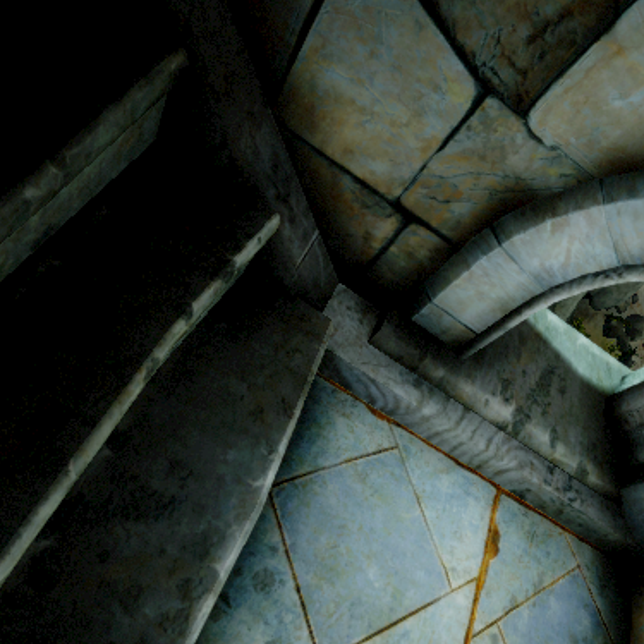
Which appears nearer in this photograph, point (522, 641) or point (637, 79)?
point (637, 79)

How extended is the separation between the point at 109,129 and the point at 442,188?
2.93ft

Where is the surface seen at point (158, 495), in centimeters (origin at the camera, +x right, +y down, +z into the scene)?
(-36, 40, 131)

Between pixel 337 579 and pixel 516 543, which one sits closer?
pixel 337 579

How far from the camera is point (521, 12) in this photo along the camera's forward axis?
1.18 meters

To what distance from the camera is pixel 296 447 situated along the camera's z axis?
1.78 metres

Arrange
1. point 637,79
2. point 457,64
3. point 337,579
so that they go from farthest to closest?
point 337,579 > point 457,64 > point 637,79

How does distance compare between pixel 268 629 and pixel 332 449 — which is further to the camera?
pixel 332 449

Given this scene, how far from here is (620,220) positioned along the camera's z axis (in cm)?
138

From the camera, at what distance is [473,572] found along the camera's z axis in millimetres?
1822

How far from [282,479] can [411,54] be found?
4.12 feet

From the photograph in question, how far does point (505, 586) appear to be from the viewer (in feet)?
6.06

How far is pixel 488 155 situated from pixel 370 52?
0.41 m

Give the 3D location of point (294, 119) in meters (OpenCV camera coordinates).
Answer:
(-0.07, -0.59, 1.64)

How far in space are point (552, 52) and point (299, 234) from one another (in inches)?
34.0

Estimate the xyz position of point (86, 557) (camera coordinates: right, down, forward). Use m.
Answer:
(-0.48, 0.49, 1.20)

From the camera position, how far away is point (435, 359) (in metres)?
1.95

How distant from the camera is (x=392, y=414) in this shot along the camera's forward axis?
197 centimetres

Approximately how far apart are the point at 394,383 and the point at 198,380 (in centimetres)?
69

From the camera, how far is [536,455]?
1.98m

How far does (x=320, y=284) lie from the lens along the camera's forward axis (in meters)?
1.86

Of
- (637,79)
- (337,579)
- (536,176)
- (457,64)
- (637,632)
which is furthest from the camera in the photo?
(637,632)

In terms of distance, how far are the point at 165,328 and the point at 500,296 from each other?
41.3 inches
